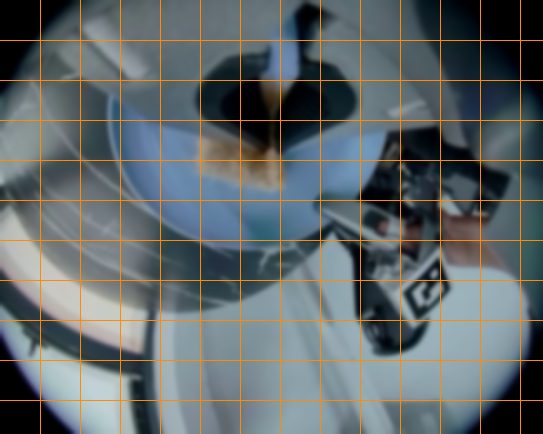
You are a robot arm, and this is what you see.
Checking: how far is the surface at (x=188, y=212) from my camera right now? about 111mm
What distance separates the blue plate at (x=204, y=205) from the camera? about 120mm
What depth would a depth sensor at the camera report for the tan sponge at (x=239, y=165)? about 107mm
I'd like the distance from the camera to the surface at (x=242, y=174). about 109mm
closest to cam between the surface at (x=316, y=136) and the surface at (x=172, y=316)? the surface at (x=316, y=136)
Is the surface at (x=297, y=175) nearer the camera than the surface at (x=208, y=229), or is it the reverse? the surface at (x=208, y=229)
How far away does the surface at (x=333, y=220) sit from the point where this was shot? about 154mm
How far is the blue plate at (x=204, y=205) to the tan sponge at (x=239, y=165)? about 54mm
